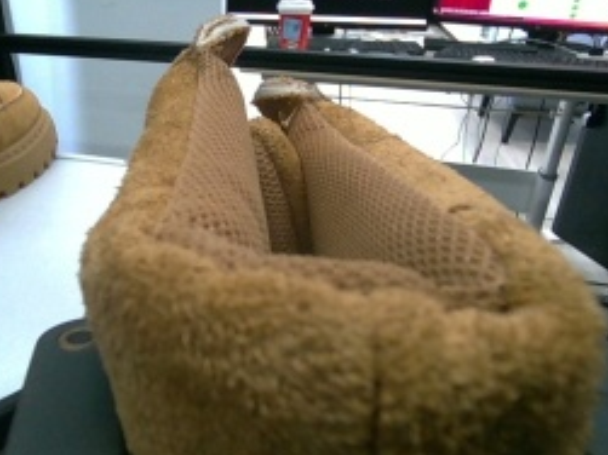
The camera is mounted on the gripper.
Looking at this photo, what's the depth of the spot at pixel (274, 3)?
61.0 in
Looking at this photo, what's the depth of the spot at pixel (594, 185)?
68.9 in
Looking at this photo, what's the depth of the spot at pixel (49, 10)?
61.6 in
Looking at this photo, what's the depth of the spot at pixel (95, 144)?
69.8 in
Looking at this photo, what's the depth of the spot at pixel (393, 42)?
60.5 in
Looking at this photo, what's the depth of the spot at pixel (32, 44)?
44.6 in
